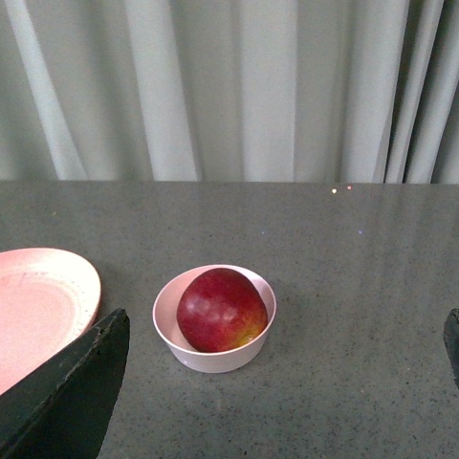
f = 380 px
[request] Do you know how wide the apple is? A rough figure will do. Spell it out.
[reply] eight centimetres
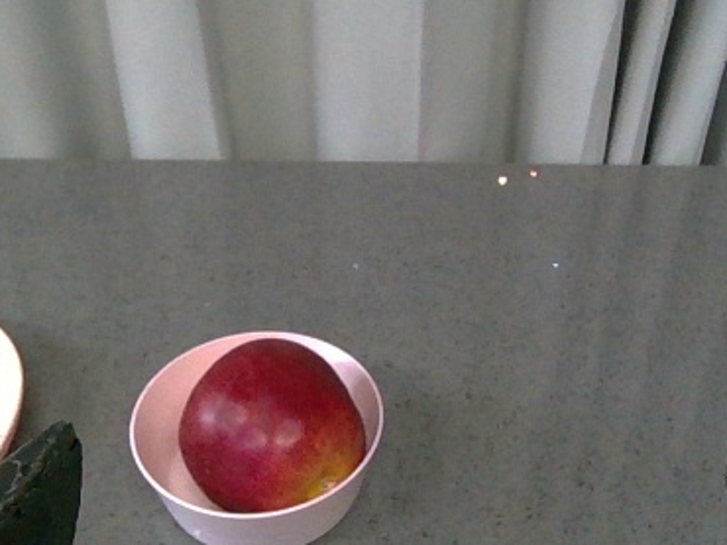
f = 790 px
[request] Do you know how wide the bowl is? A rough figure will do. Spell it out.
[reply] twelve centimetres
